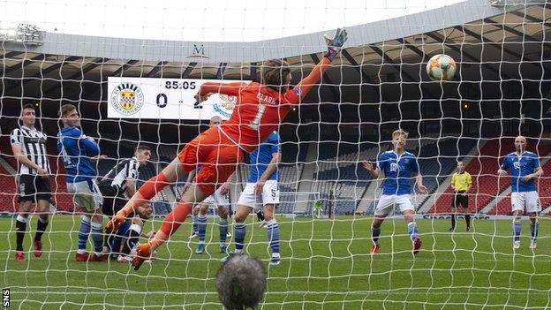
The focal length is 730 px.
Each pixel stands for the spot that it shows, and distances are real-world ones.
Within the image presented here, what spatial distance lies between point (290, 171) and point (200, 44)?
58.6 ft

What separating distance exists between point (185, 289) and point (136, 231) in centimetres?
213

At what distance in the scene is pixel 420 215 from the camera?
2612cm

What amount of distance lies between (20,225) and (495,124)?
24.1 m

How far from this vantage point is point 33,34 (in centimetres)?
1238

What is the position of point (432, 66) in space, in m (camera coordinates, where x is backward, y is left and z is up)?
(-9.90, -2.11, 1.19)

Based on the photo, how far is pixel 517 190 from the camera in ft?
40.6

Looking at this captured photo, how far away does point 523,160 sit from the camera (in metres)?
12.2

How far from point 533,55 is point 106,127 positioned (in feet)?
57.0

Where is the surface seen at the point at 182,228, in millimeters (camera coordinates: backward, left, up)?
(-18969, 2405, -1892)

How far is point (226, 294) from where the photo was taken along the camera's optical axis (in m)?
2.78

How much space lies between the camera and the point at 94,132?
27.6 meters

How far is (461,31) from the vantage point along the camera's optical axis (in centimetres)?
2030

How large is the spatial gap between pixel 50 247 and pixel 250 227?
8.74 meters

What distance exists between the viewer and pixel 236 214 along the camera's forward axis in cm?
928

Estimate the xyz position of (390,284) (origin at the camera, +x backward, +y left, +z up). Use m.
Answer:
(-7.77, -1.22, -1.37)

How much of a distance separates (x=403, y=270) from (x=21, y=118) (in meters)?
5.15

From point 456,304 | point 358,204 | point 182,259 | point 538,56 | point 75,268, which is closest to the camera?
point 456,304

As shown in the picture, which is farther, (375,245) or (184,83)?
(184,83)

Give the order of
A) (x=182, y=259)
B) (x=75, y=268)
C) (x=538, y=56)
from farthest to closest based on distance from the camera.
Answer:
(x=538, y=56) > (x=182, y=259) > (x=75, y=268)

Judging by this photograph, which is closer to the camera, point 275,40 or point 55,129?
point 275,40

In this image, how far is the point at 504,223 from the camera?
75.9 ft

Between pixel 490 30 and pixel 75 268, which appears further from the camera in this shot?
pixel 490 30
